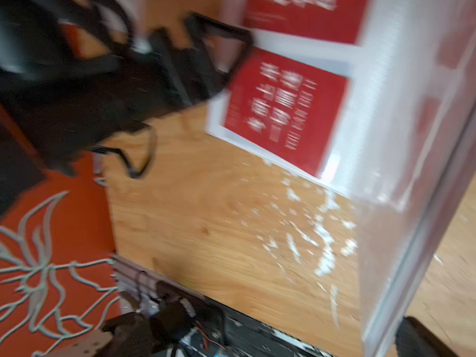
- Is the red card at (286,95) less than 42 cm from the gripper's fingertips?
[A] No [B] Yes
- B
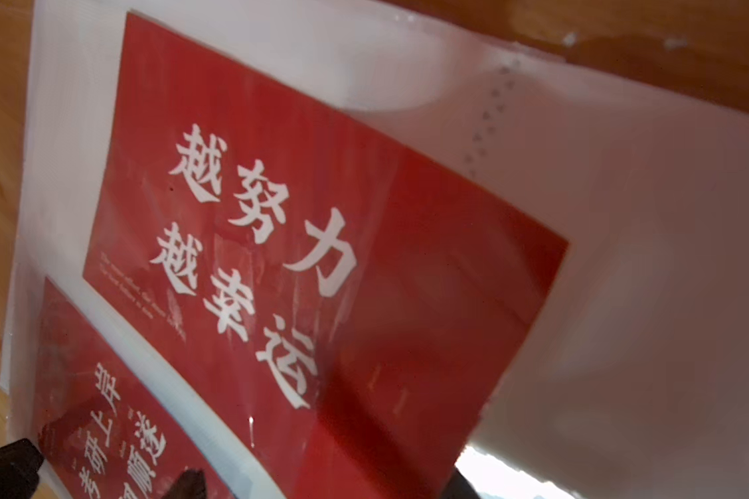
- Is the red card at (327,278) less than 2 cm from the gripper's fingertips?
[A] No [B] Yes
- A
